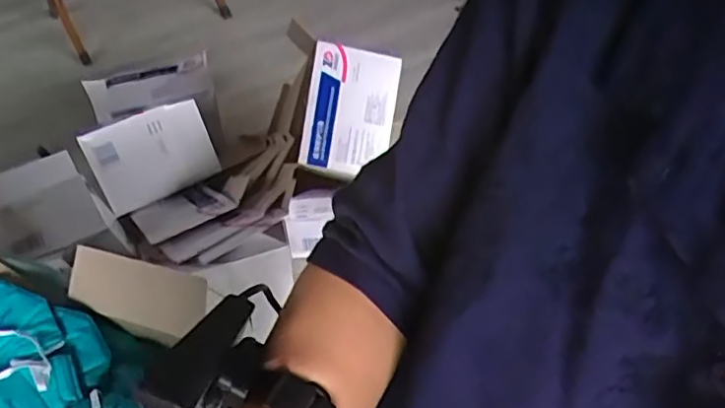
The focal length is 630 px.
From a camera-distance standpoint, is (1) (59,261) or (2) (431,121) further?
(1) (59,261)

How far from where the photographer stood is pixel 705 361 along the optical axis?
8.39 inches

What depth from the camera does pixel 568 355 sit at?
0.255 m

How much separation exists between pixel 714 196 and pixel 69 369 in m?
0.611

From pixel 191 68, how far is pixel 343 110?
0.542m

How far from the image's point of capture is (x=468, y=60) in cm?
28.5

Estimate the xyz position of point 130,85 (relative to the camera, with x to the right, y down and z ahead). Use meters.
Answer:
(-0.563, -0.288, 1.518)

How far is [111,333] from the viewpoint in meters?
0.670

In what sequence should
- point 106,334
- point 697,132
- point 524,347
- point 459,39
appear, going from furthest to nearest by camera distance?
point 106,334, point 459,39, point 524,347, point 697,132

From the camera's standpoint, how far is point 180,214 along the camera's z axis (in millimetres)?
1185

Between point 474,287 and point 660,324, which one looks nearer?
point 660,324

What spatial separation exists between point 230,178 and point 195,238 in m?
0.230

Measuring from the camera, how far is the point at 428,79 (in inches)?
12.50

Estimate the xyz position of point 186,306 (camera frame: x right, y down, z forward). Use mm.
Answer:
(-187, 108, 664)

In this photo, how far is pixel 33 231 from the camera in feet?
3.372

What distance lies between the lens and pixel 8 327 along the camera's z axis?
639 mm

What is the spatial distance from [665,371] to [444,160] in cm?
13.2

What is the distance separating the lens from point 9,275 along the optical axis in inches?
26.56

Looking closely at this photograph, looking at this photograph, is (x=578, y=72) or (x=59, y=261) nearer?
(x=578, y=72)

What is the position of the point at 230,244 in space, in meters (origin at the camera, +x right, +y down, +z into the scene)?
(-0.233, 0.072, 1.098)

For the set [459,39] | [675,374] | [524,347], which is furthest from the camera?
[459,39]

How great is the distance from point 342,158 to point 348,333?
3.104 ft

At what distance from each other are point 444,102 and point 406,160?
0.134 feet
